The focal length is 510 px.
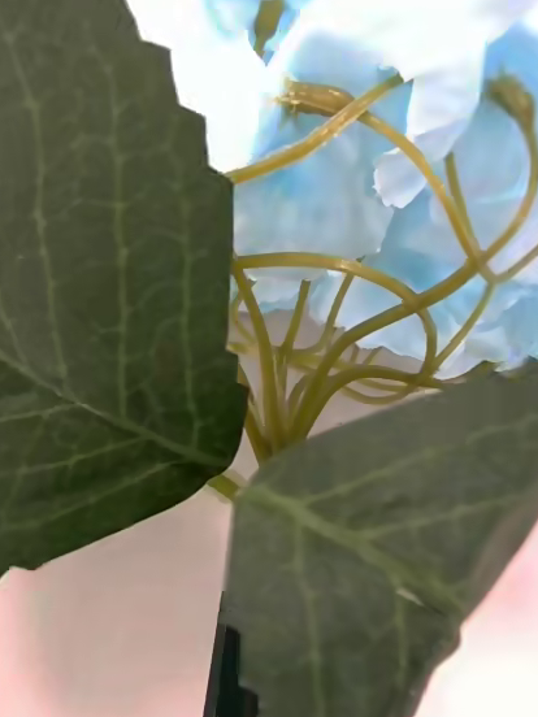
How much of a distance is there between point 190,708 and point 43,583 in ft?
0.201

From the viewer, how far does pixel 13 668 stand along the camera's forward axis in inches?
6.48

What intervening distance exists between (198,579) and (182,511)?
0.022 m

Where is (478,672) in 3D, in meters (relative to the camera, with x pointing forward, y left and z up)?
(0.143, -0.059, -0.088)

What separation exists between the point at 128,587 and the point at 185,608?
0.066ft

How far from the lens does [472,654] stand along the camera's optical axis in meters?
0.145

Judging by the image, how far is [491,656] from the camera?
144 millimetres

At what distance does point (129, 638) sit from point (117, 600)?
0.012 metres

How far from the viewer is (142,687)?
0.157 m

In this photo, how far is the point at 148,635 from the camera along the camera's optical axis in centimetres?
16.0

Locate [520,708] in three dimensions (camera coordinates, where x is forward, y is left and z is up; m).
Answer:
(0.140, -0.068, -0.095)

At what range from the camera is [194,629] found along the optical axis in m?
0.159

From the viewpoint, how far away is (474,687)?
14.3 centimetres

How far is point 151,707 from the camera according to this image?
15.5cm

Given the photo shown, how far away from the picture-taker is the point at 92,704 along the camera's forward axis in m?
0.158

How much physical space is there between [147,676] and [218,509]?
0.053 meters

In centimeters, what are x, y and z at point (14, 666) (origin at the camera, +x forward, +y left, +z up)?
(16.5, 8.1, -9.8)
